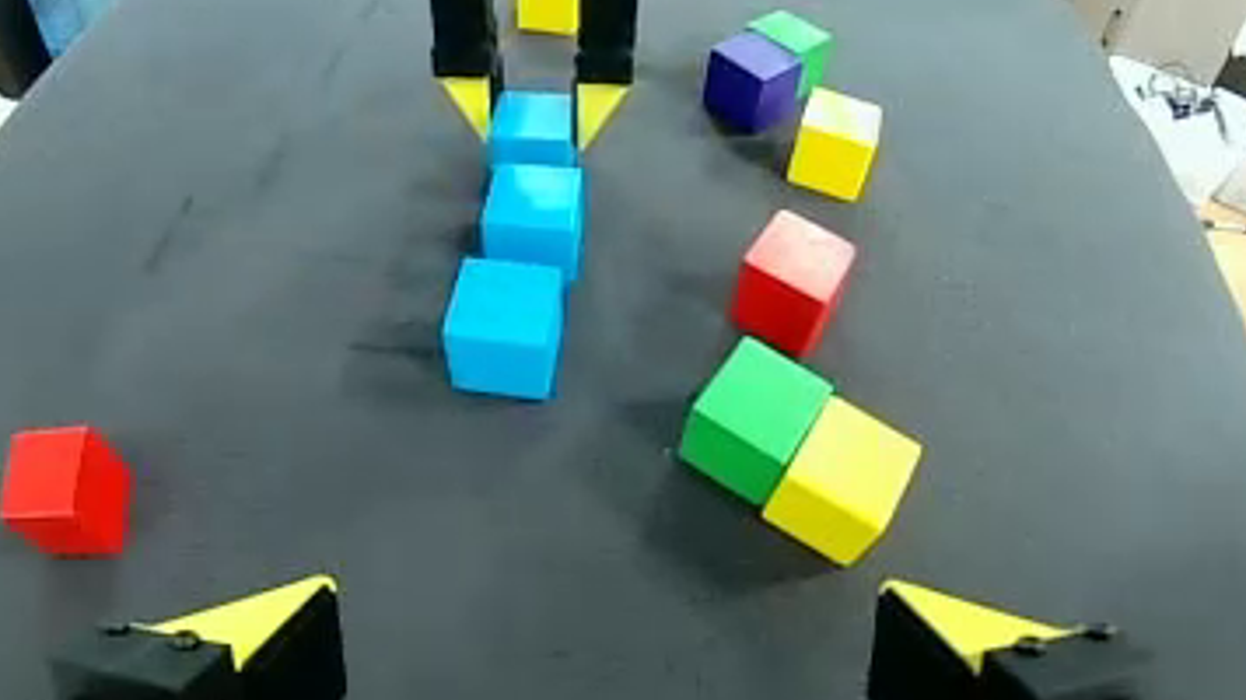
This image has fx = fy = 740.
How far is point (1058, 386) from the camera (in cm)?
23.8
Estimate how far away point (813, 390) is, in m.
0.200
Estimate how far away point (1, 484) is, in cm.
19.1
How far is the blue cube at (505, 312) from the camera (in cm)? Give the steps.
Real span ≈ 4.0 cm
Endpoints: (495, 395), (511, 263)
Span in the image = √((511 - 495)² + (395 - 263)²) = 133 px
Distance = focal length · real span / span in the image = 740 · 4.0 / 133 = 22.3 cm
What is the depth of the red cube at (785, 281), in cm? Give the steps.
Real span ≈ 3.2 cm
Endpoints: (743, 260), (834, 306)
Span in the image = √((834 - 743)² + (306 - 260)²) = 102 px
Distance = focal length · real span / span in the image = 740 · 3.2 / 102 = 23.2 cm
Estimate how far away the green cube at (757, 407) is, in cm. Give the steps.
Real span ≈ 4.1 cm
Endpoints: (714, 481), (787, 357)
Span in the image = √((787 - 714)² + (481 - 357)²) = 144 px
Distance = focal length · real span / span in the image = 740 · 4.1 / 144 = 21.1 cm
